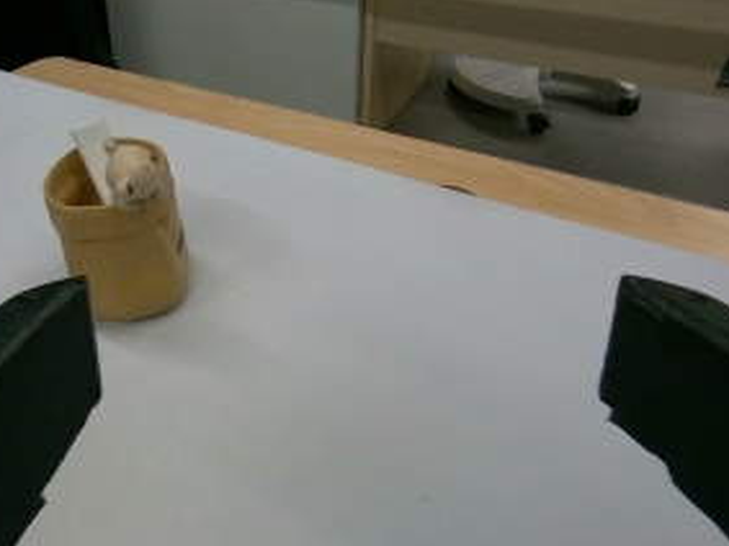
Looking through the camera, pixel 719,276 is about 36.5 centimeters away.
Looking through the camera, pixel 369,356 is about 30.2 centimeters away.
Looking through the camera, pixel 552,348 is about 31.3 centimeters away.
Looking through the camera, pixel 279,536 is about 22.8 centimeters away.
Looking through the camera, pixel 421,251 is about 37.0 centimeters away.
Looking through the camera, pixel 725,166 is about 167.8 centimeters away.
